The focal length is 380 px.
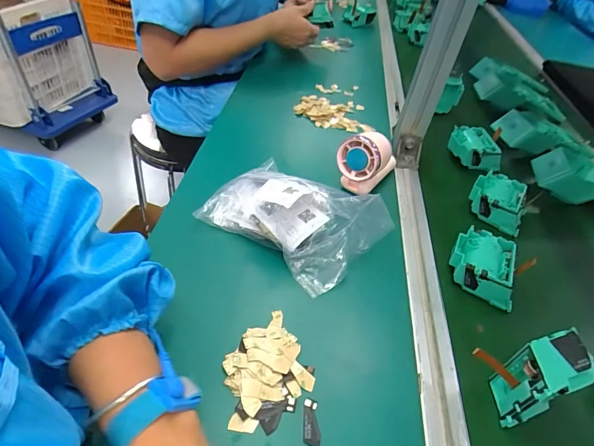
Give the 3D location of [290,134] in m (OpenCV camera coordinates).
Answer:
(-0.011, -0.157, 0.672)

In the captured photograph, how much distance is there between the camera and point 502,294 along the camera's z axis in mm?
410

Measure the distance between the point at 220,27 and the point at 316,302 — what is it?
596 mm

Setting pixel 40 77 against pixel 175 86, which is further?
pixel 40 77

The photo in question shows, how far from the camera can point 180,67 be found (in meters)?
0.726

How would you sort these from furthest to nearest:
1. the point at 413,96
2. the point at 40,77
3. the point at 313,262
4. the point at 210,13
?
the point at 40,77 → the point at 210,13 → the point at 413,96 → the point at 313,262

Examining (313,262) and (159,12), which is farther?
(159,12)

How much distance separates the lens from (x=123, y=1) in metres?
2.174

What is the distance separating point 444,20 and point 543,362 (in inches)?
16.92

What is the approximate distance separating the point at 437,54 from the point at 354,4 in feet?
2.290

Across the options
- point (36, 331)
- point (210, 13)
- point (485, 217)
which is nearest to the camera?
point (36, 331)

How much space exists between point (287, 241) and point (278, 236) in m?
0.012

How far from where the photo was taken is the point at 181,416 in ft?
0.844

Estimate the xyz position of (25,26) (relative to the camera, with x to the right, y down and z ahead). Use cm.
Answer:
(-98.1, -71.1, 136.7)

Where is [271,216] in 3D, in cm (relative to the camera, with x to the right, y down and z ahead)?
(-3.0, -0.8, 43.3)

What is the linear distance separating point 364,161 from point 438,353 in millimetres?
246

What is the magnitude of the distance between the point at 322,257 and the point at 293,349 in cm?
10.5

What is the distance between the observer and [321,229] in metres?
0.416

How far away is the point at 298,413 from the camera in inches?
12.36

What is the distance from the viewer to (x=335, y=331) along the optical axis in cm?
37.2

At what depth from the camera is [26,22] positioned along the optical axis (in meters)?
1.374

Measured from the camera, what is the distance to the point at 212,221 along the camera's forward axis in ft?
1.469
